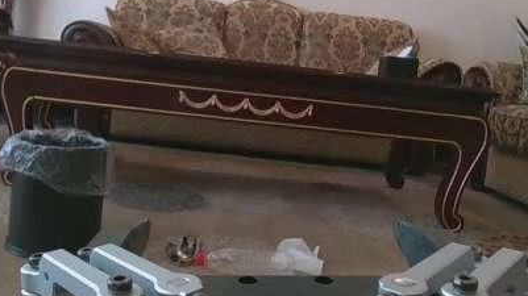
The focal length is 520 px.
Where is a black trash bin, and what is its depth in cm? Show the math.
Position in the image: (53, 165)
Opposite edges: (11, 194), (103, 190)
Apparent span = √((103 − 11)² + (194 − 190)²) = 92 px
Physical span ≈ 20.8 cm
Distance from the camera = focal length × physical span / apparent span = 520 × 20.8 / 92 = 117.6 cm
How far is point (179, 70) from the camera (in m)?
1.78
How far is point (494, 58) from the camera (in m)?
3.68
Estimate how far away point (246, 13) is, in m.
3.60
